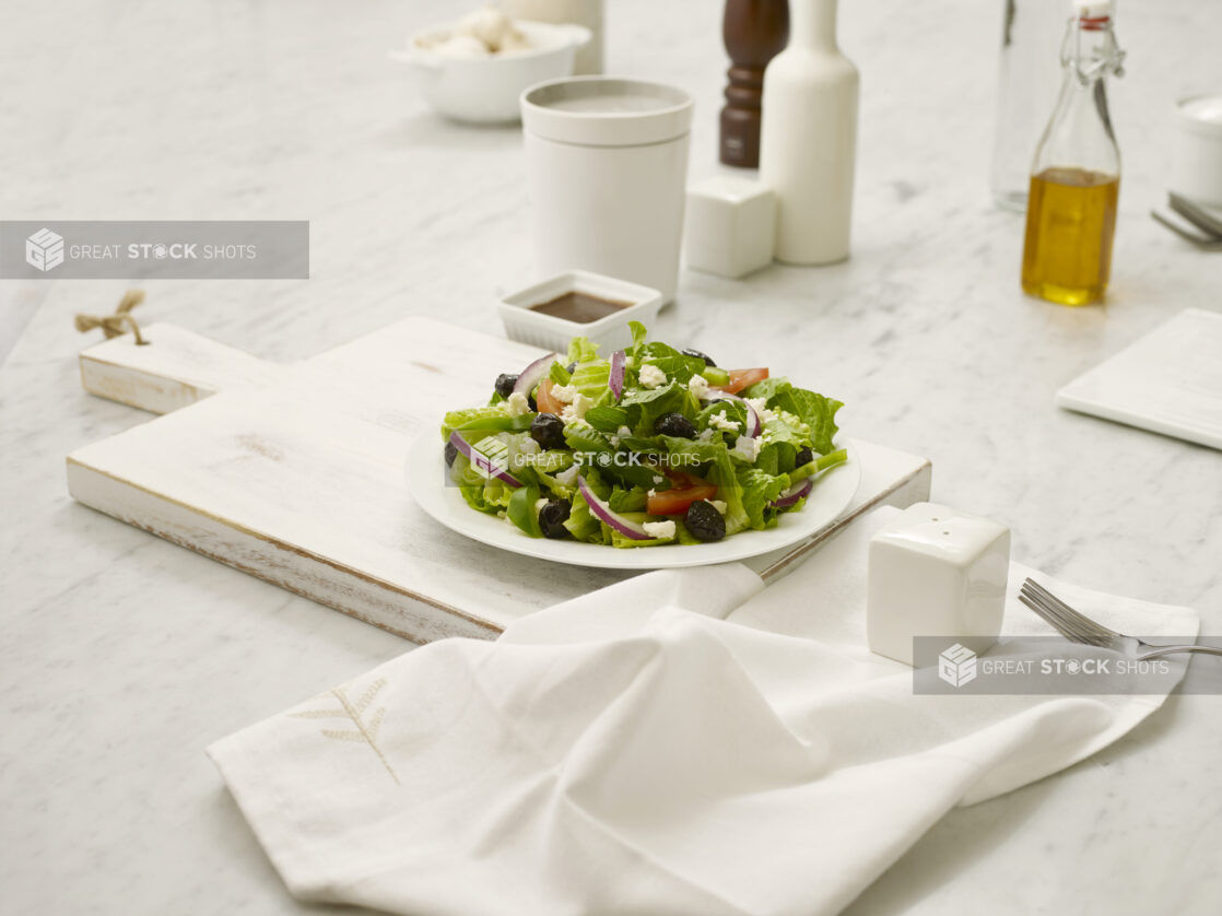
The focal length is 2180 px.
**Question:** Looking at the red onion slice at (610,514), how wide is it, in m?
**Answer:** 0.006m.

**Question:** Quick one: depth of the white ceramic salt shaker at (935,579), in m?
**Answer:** 0.978m.

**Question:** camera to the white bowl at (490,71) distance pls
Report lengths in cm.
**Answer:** 179.5cm.

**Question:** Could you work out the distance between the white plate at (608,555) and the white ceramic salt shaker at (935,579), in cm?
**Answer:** 15.5cm.

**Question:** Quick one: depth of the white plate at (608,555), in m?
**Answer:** 1.027m.

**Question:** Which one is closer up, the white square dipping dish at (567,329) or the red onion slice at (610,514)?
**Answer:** The red onion slice.

